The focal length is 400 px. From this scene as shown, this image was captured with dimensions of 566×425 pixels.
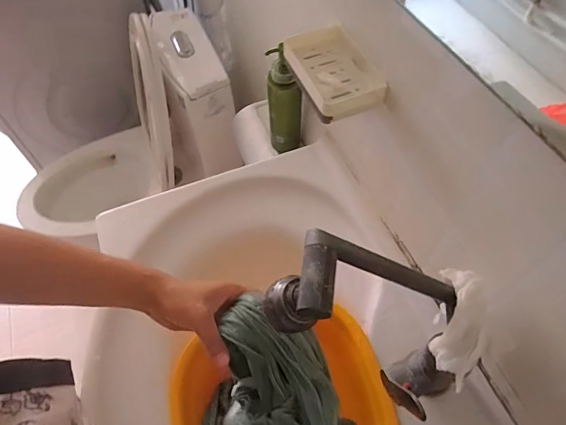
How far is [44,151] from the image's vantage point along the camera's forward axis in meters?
1.449

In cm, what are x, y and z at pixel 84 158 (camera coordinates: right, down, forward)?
(-70.7, -19.3, 142.2)

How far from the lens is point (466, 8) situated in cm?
213.4

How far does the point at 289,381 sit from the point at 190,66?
1.004 metres

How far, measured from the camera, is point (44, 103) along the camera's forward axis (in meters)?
1.380

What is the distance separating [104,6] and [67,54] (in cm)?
21.5

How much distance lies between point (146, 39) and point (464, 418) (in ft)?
3.470

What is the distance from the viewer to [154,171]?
4.649ft

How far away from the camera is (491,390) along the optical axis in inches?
19.01

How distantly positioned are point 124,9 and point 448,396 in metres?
1.382

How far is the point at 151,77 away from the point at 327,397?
1017 mm

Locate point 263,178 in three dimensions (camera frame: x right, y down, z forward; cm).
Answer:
(-3.4, -5.9, 69.4)

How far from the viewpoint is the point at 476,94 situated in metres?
0.573

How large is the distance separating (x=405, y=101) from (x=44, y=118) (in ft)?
4.282

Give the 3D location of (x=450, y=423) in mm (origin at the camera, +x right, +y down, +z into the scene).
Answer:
(202, 254, 482)

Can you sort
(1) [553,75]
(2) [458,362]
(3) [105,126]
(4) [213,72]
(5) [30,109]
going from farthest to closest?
(1) [553,75], (3) [105,126], (5) [30,109], (4) [213,72], (2) [458,362]

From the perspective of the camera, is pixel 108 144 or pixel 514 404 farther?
pixel 108 144

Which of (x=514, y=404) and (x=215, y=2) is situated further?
(x=215, y=2)

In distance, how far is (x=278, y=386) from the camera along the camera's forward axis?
40.5 cm

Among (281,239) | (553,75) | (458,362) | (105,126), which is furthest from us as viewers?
(553,75)

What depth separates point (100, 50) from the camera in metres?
1.373

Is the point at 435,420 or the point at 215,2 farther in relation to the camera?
the point at 215,2

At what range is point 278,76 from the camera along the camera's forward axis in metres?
0.707
